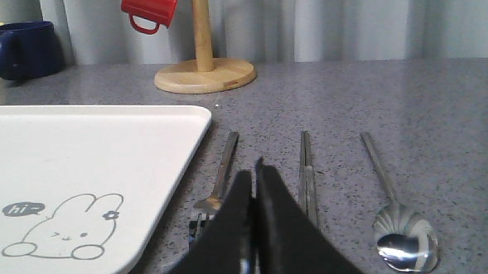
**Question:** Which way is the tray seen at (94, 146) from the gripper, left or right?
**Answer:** The answer is left.

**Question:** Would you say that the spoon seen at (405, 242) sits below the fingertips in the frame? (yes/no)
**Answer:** Yes.

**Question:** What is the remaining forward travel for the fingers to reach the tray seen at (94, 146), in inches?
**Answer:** Roughly 10.1 inches.

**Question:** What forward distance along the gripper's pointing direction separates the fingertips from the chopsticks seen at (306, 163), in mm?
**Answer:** 209 millimeters forward.

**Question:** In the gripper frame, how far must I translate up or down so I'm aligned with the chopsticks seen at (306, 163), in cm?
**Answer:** Move 11.4 centimeters down.

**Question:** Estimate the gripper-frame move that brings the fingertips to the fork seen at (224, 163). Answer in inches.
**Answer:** Shift 1.0 inches left, 4.6 inches down and 8.4 inches forward.

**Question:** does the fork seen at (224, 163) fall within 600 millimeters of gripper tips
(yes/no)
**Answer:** yes

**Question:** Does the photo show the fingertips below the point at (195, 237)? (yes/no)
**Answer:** No.

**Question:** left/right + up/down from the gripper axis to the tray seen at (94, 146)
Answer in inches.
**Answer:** To line the gripper up with the tray seen at (94, 146) in its own frame, it should move 6.2 inches left and 4.9 inches down.

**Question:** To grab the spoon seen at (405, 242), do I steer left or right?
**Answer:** Hmm, right.

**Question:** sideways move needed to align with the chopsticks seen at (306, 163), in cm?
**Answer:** Close to 4.5 centimeters right.

